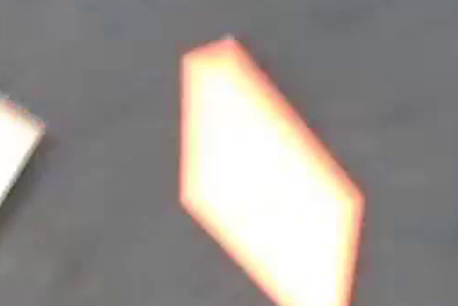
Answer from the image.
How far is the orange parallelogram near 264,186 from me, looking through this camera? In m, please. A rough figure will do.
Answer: 0.19
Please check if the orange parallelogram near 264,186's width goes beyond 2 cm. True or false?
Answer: True.
